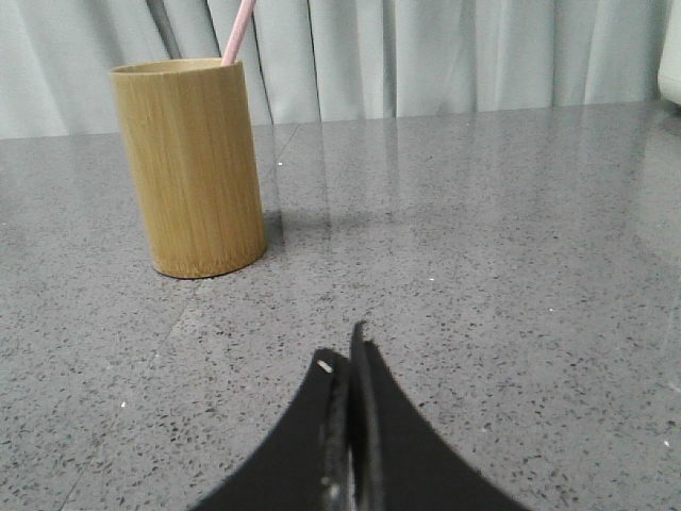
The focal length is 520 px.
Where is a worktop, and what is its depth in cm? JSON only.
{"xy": [512, 246], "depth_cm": 35.6}
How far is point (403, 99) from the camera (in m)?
0.739
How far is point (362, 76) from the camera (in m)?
0.740
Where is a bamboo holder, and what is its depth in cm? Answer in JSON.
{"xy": [192, 168], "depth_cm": 31.6}
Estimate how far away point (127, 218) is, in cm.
45.9
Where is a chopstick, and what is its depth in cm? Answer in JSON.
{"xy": [239, 30], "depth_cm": 31.3}
